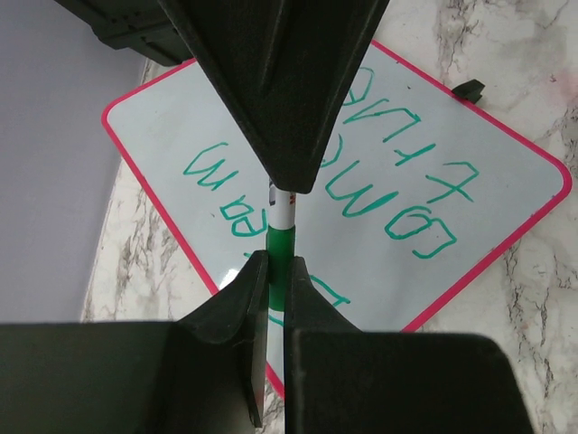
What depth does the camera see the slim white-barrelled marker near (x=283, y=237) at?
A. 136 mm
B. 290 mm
A. 136 mm
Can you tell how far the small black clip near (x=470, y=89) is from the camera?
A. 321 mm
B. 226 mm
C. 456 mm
A. 321 mm
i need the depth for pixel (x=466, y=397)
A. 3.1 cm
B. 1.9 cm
A. 3.1 cm
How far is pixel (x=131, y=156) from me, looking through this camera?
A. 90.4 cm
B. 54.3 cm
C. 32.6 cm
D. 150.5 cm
C. 32.6 cm
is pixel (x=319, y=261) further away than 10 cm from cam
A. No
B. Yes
B. Yes
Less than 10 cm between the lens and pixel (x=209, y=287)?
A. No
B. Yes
A. No
